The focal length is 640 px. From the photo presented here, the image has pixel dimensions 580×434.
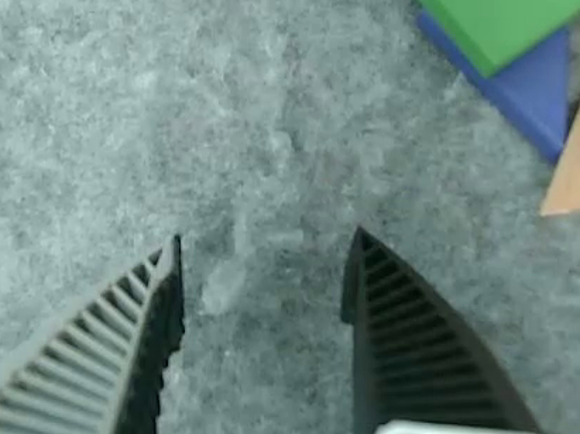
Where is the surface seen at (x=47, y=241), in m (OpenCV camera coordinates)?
(-0.057, 0.006, 0.148)

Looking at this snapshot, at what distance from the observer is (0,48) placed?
0.156 m

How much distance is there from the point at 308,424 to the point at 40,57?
0.109 m

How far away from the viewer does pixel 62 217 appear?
14.9cm

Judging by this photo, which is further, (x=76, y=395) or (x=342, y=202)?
(x=342, y=202)

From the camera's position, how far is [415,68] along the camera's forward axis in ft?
0.513

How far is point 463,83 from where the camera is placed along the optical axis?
0.511 ft

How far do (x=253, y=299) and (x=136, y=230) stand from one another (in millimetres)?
32

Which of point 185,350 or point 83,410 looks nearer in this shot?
point 83,410

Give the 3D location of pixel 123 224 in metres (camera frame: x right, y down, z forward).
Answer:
(-0.039, 0.002, 0.149)

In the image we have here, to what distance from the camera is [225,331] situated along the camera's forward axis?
0.479ft

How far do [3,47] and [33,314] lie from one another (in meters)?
0.068

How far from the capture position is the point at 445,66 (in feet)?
0.514

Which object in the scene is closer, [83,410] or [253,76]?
[83,410]

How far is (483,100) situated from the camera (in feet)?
0.509

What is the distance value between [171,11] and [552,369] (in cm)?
12.3

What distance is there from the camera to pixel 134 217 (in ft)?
0.491

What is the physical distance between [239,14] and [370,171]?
5.2 centimetres

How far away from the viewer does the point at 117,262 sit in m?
0.148

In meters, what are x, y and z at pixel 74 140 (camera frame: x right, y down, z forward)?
(-0.053, -0.019, 0.152)
